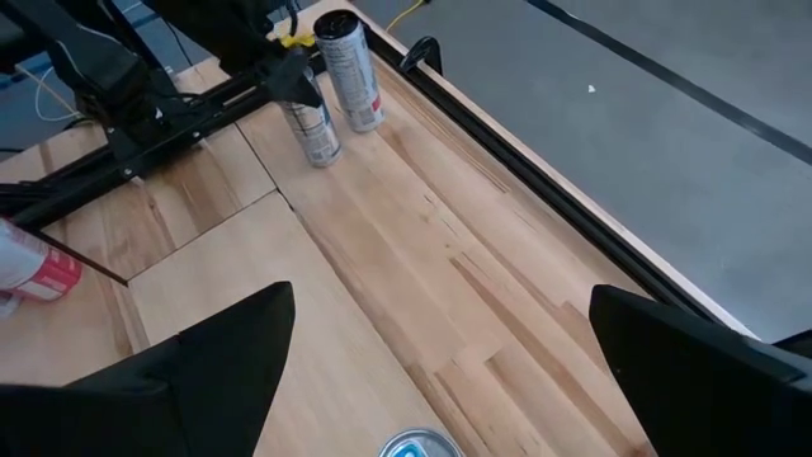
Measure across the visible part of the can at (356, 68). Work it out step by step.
Actual size ≈ 5.5 cm
Edge pixels: (330, 76), (372, 65)
Size in pixels = √((372 − 330)² + (76 − 65)²) = 43 px
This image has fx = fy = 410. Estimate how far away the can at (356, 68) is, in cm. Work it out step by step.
Distance = focal length × actual size ÷ size in pixels = 410 × 5.5 ÷ 43 = 52.4 cm
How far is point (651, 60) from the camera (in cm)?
182.1
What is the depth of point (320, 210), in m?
0.540
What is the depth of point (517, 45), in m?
1.981
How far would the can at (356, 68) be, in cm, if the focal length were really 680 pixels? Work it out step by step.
Distance = focal length × actual size ÷ size in pixels = 680 × 5.5 ÷ 43 = 87.0 cm
